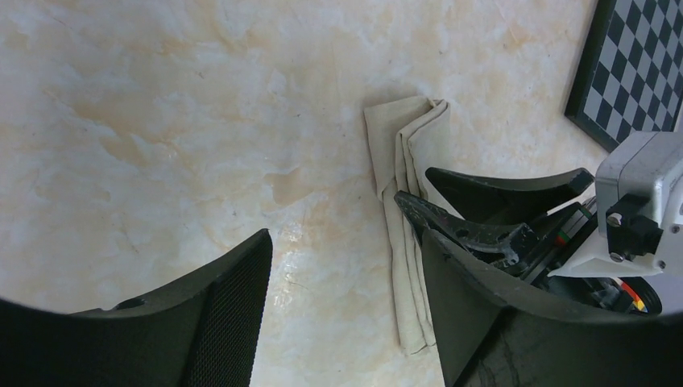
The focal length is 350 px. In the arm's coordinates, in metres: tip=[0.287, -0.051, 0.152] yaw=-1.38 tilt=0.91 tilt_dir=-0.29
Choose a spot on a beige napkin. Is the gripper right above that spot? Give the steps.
Beige napkin: pixel (408, 128)
Spot straight below the gripper: (255, 204)
Error right in the image ≈ 0.125 m
Error up in the image ≈ 0.061 m
Image right, in the arm's axes = (cos(yaw), sin(yaw)) = (cos(-1.38), sin(-1.38)) = (0.190, -0.982)
Image up, in the arm's axes = (-sin(yaw), cos(yaw)) = (0.982, 0.190)
Move = error right · image right + error up · image up = 0.125 · (0.190, -0.982) + 0.061 · (0.982, 0.190) = (0.084, -0.111) m
New position = tip + move = (0.287, -0.051) + (0.084, -0.111) = (0.371, -0.162) m
Distance to move = √(0.084² + (-0.111)²) = 0.139 m
Lined up (within 0.02 m)? 0.139 ≥ 0.02, so no
